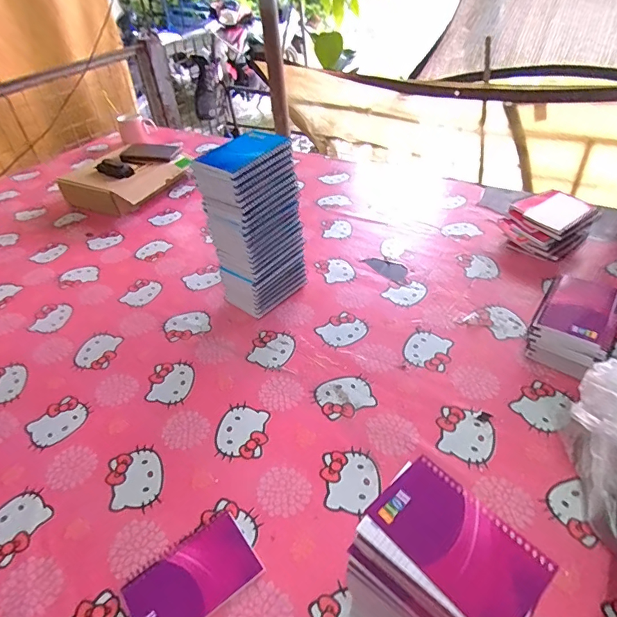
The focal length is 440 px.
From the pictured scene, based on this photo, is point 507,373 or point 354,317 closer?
point 507,373

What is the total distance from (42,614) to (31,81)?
62.22 inches

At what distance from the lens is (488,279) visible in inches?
32.41

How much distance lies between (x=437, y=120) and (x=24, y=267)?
70.70 inches

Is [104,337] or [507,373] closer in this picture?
[507,373]

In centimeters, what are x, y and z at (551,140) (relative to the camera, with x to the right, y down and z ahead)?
(82.8, -57.2, 149.3)

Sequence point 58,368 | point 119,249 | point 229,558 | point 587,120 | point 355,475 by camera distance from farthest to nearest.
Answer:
point 587,120 > point 119,249 > point 58,368 > point 355,475 > point 229,558

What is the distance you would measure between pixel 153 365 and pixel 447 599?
0.545 m

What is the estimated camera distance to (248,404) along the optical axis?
64.5 cm

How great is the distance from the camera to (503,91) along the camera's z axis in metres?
1.499

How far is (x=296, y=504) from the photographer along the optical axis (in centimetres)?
53.0

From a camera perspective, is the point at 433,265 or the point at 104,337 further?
the point at 433,265

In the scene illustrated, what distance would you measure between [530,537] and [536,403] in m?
0.189

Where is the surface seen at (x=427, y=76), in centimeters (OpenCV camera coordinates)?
(43.3, -84.6, 159.2)

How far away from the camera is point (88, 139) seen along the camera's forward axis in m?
1.561

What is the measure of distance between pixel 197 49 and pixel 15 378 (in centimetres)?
171.0

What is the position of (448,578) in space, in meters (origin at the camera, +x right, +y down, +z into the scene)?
(0.108, 0.207, 0.337)

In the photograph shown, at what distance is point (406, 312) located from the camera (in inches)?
30.42

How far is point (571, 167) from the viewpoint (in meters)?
1.489

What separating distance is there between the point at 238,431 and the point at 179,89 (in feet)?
5.883

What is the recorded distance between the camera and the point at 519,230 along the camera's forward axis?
0.867 m

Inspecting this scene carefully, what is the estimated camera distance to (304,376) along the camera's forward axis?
26.79 inches

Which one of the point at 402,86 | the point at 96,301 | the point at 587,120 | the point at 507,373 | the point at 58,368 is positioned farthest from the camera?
the point at 402,86
